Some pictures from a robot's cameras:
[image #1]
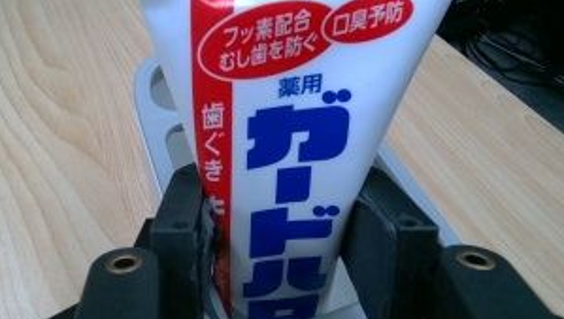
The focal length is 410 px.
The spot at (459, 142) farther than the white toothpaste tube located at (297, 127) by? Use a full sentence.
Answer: With the white toothpaste tube located at (297, 127) set to zero depth, the spot at (459, 142) sits at 26.1 cm.
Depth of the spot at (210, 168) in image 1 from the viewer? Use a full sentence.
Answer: Relative to the camera, the spot at (210, 168) in image 1 sits at a depth of 7.4 cm.
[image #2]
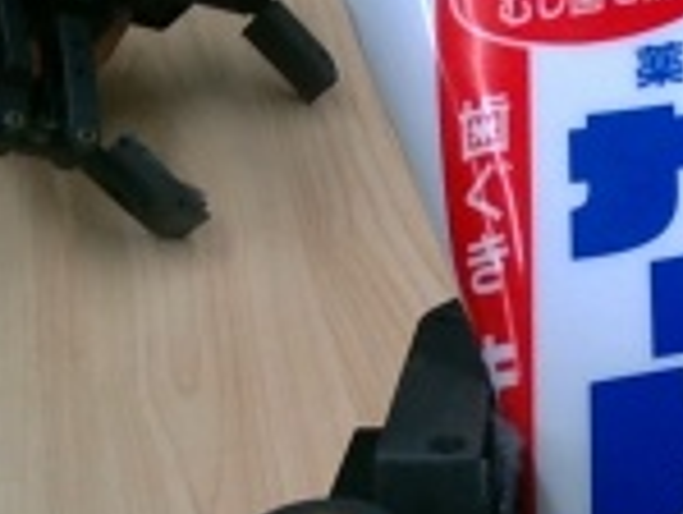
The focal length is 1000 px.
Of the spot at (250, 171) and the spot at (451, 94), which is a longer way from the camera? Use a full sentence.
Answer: Comparing the spot at (451, 94) and the spot at (250, 171), the more distant object is the spot at (250, 171).
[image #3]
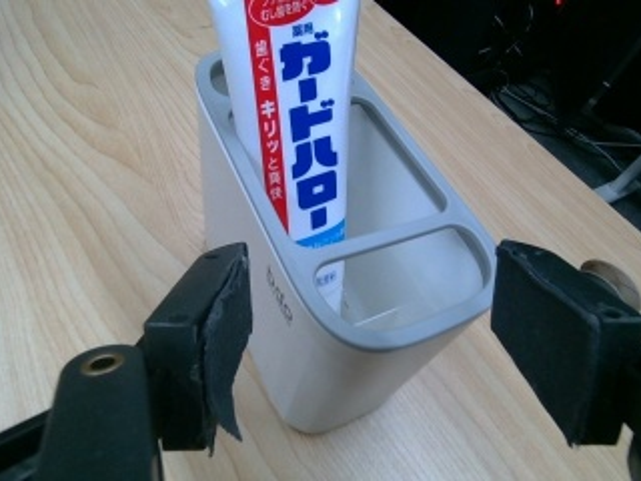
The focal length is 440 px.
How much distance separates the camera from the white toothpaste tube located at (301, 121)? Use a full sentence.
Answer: The white toothpaste tube located at (301, 121) lies at roughly 15.2 cm from the camera.
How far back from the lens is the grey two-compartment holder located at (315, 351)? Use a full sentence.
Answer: From the lens, the grey two-compartment holder located at (315, 351) is about 14.1 cm away.
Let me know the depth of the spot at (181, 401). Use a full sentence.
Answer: The estimated depth of the spot at (181, 401) from the camera is 6.8 cm.
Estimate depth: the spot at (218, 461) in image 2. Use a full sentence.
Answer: Relative to the camera, the spot at (218, 461) in image 2 sits at a depth of 31.1 cm.
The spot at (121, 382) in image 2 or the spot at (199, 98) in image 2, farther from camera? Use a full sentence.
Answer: Measured from the camera, the farther of the spot at (121, 382) in image 2 and the spot at (199, 98) in image 2 is the spot at (199, 98) in image 2.
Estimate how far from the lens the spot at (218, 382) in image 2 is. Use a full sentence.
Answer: The z-distance from the camera to the spot at (218, 382) in image 2 is 33.3 cm.
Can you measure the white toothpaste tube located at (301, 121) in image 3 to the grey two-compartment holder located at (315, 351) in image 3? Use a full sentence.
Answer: A string stretched from the white toothpaste tube located at (301, 121) in image 3 to the grey two-compartment holder located at (315, 351) in image 3 would measure 7.8 cm.
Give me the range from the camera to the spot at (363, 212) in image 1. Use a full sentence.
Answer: The estimated depth of the spot at (363, 212) in image 1 from the camera is 8.3 cm.
